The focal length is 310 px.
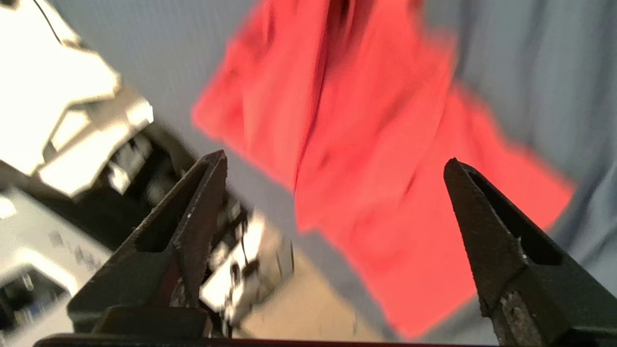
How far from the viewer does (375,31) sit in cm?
21.7

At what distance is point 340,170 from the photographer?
0.786 feet

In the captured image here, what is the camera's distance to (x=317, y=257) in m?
0.328

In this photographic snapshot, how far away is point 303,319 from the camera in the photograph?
973mm

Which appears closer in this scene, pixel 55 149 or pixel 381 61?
pixel 381 61

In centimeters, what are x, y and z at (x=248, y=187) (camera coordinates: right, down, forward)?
(-5.6, 1.2, 28.9)

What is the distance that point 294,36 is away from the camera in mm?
205

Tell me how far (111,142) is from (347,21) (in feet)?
1.934

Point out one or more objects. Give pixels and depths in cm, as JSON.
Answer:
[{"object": "red fabric", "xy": [366, 144], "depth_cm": 23.2}]

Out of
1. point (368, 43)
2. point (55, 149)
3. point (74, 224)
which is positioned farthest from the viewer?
point (55, 149)

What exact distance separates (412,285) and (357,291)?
8.0 cm

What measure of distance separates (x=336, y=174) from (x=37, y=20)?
1.016 meters

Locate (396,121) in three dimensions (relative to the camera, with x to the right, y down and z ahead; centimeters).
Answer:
(6.4, -3.9, 22.8)

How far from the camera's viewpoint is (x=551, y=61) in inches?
8.88

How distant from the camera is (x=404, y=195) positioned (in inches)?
9.32

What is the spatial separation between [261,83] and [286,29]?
0.129 feet

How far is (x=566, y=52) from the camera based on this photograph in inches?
8.77
